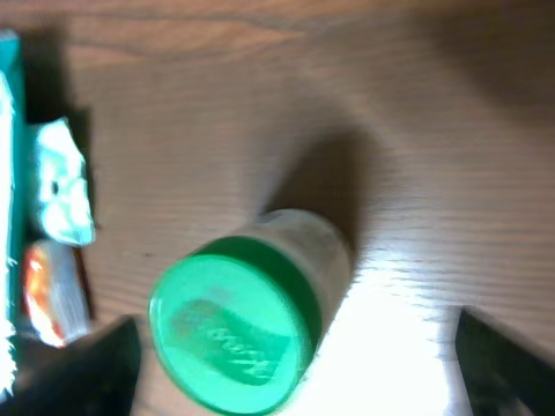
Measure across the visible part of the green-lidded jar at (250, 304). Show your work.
True size ≈ 5.7 cm
Opposite edges: (178, 262), (318, 344)
Apparent size = sqrt((318 - 178)^2 + (344 - 262)^2) = 162 px
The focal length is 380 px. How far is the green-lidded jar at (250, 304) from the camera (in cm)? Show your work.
Distance = focal length * true size / apparent size = 380 * 5.7 / 162 = 13.4 cm
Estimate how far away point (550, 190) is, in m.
0.163
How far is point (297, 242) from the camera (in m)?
0.158
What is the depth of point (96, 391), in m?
0.070
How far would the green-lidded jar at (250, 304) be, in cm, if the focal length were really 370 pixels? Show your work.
Distance = focal length * true size / apparent size = 370 * 5.7 / 162 = 13.0 cm
